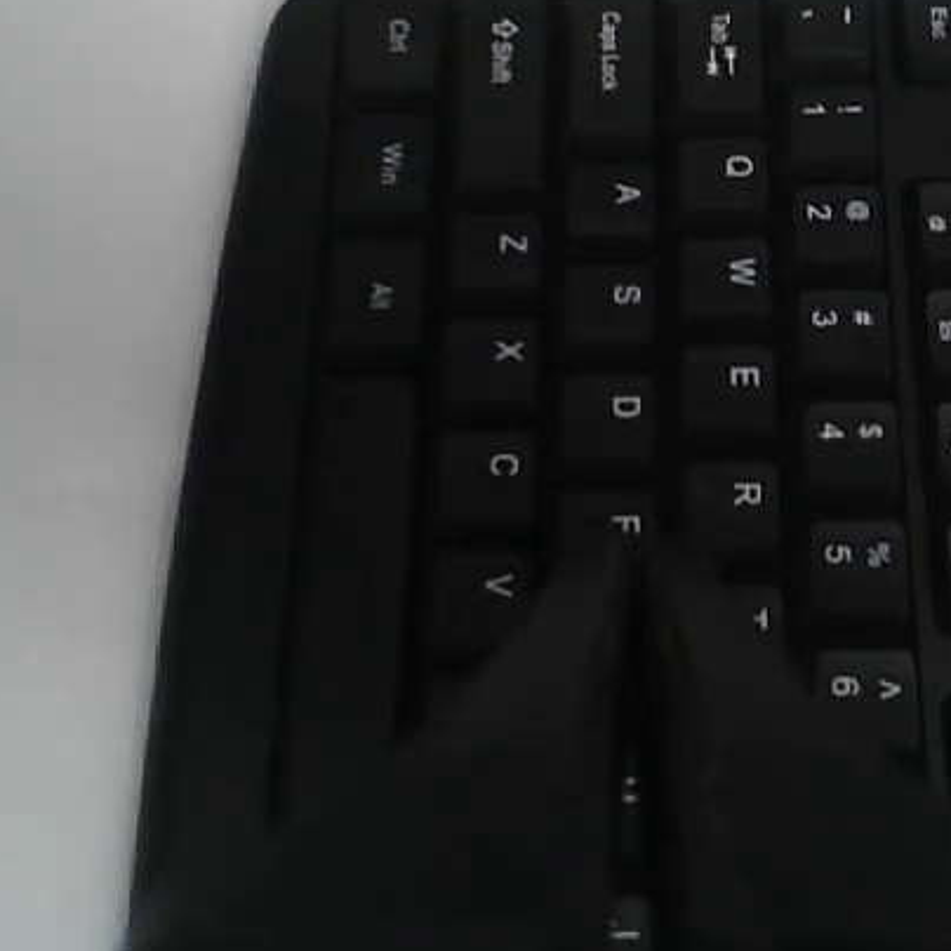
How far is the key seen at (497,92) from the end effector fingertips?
11.3 cm.

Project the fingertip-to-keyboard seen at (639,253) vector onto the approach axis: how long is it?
8.5 cm.

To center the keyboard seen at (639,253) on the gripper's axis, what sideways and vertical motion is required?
Right: 0.3 cm and up: 2.2 cm.

